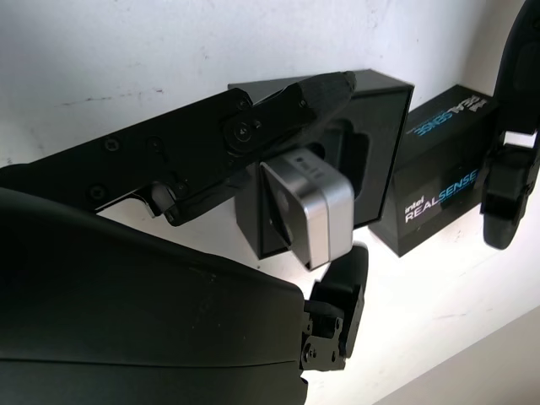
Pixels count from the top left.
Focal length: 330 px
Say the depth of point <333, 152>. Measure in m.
0.176 m
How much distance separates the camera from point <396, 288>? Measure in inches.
15.0 in
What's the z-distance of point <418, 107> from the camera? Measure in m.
0.225 m
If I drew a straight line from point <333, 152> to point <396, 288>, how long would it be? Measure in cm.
26.3 cm
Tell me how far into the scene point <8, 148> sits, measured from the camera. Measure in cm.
13.8 cm
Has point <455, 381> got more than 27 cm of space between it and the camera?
Yes
